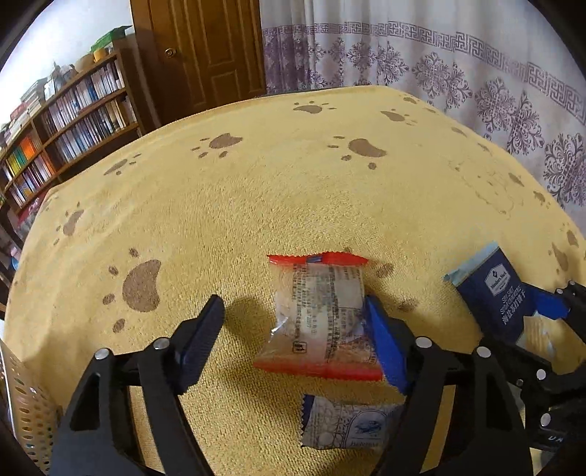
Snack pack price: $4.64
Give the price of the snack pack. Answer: $4.64
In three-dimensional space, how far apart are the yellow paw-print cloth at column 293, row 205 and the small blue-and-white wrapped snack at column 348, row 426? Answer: approx. 0.149 m
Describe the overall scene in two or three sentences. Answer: A black robotic gripper reaches over a surface covered with a yellow cloth patterned with brown paw prints, where a few small packets are lying. A second black gripper is at the right, by a dark blue packet. In the background are a bookshelf, a brown wooden door and a pale curtain with grey patterns.
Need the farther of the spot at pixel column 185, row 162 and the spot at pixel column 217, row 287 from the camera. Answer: the spot at pixel column 185, row 162
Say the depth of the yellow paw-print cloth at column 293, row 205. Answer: approx. 0.172 m
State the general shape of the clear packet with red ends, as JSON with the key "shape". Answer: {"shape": "rectangular"}
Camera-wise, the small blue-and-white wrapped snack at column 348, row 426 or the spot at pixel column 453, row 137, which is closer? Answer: the small blue-and-white wrapped snack at column 348, row 426
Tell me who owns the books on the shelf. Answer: I can't tell from the photo who owns the books.
